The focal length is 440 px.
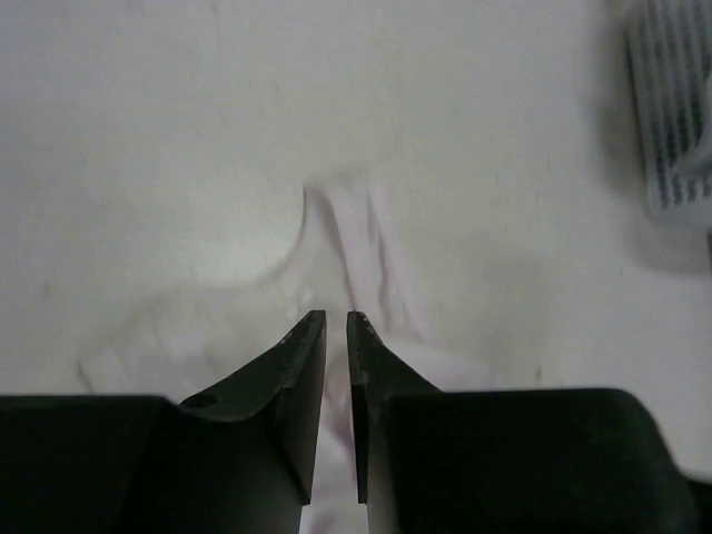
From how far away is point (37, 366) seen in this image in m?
0.182

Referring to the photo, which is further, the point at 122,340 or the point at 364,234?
the point at 364,234

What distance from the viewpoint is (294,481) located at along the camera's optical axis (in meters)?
0.088

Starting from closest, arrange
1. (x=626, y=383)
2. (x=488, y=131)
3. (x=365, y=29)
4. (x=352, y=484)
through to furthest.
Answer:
1. (x=352, y=484)
2. (x=365, y=29)
3. (x=488, y=131)
4. (x=626, y=383)

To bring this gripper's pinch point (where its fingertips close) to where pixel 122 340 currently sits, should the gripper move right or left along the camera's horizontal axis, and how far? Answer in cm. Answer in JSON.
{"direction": "left", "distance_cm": 10.0}

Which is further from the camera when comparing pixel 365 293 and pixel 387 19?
pixel 387 19

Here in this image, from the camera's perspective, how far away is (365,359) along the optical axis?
97 mm

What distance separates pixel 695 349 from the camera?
1.714 ft

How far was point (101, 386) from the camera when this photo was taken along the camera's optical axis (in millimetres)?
193

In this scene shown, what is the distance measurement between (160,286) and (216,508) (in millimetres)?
180

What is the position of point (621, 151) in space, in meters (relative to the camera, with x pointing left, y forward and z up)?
(-0.307, 0.482, 0.136)

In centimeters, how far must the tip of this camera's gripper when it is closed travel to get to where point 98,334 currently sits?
11.8

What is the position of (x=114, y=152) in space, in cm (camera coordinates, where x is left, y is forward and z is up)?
(11.3, 20.8, 5.8)

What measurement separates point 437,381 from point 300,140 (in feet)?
0.597

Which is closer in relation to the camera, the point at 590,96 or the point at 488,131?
the point at 488,131

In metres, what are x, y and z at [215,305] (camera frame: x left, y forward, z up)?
(0.069, 0.225, -0.017)

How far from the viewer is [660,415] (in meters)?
0.455

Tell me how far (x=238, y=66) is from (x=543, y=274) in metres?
0.292

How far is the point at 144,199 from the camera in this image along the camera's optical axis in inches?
8.39

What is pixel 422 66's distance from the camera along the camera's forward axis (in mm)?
330

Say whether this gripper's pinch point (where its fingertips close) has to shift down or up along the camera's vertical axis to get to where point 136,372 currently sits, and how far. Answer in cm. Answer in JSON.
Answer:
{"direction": "down", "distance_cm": 3.0}

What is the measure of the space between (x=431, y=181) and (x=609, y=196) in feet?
0.836

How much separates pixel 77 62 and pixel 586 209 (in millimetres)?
431

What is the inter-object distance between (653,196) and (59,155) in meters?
0.544

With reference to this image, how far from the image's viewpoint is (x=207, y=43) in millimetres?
241

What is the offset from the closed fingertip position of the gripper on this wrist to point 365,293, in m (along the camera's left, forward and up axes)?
(-0.016, 0.125, 0.004)

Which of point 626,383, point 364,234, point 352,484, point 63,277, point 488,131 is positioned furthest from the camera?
point 626,383
